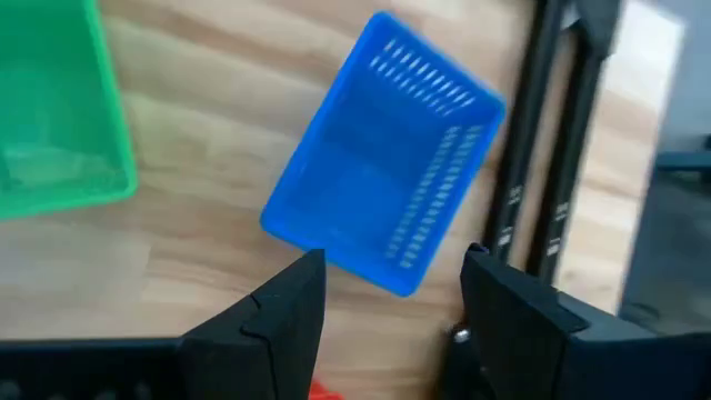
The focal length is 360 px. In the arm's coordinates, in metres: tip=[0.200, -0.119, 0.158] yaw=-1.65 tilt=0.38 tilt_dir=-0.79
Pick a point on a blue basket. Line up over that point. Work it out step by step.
Blue basket: at (382, 156)
Going straight down, the gripper lands at: (318, 208)
Error right in the picture: about 0.053 m
Error up in the picture: about 0.042 m
Picture right, in the arm's axes = (cos(yaw), sin(yaw)) = (cos(-1.65), sin(-1.65)) = (-0.079, -0.997)
Picture up, in the arm's axes = (-sin(yaw), cos(yaw)) = (0.997, -0.079)
Move = error right * picture right + error up * picture up = 0.053 * (-0.079, -0.997) + 0.042 * (0.997, -0.079) = (0.038, -0.056) m
Target = tip + move = (0.200, -0.119) + (0.038, -0.056) = (0.238, -0.175) m
Distance to move = sqrt(0.038^2 + (-0.056)^2) = 0.068 m
Lined up to begin with (within 0.02 m)? 0.068 >= 0.02, so no
